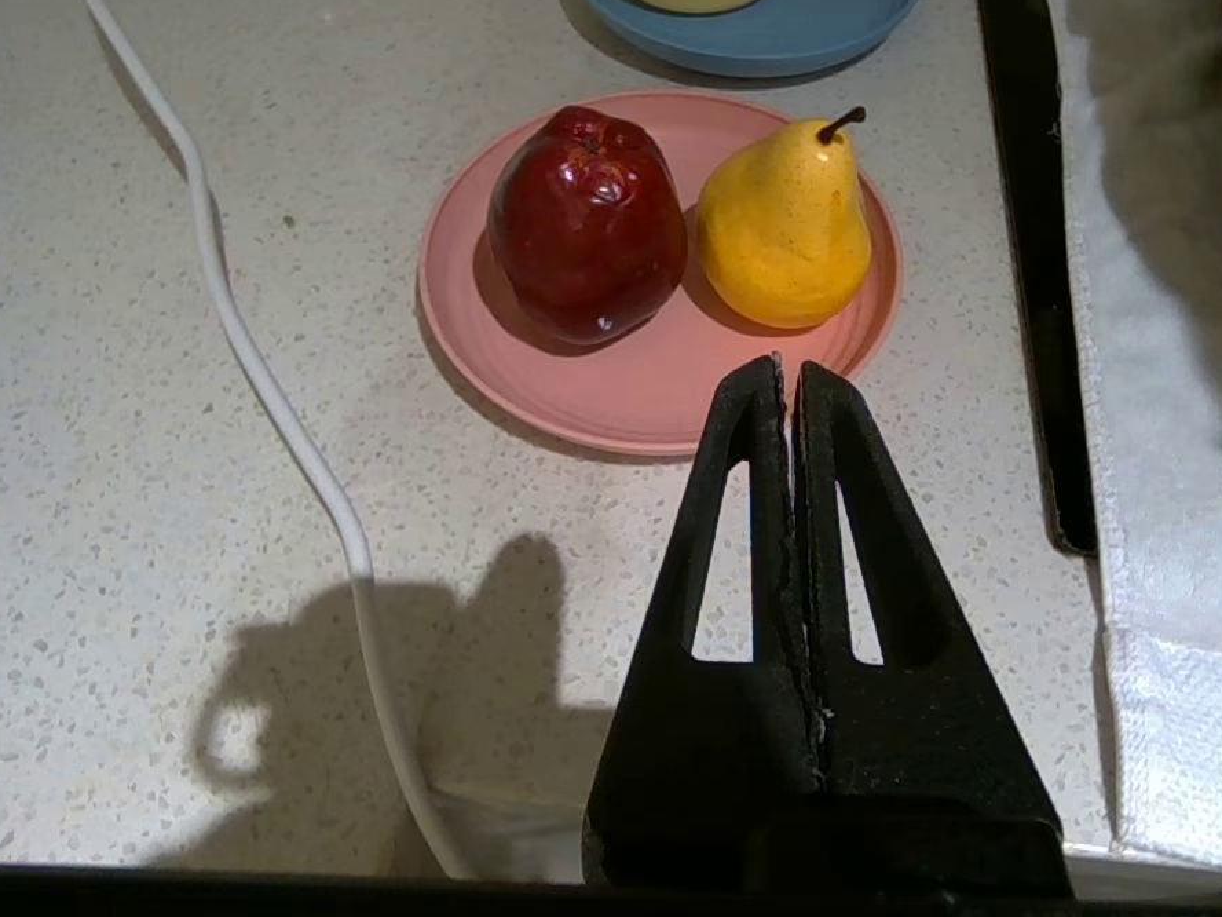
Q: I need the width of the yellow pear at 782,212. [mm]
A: 64 millimetres
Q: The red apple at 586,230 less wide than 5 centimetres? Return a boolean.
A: False
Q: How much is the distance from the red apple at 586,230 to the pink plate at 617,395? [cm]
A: 7.4 centimetres
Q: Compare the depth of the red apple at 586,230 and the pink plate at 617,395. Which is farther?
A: The pink plate
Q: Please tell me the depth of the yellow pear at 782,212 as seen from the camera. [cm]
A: 32.9 centimetres
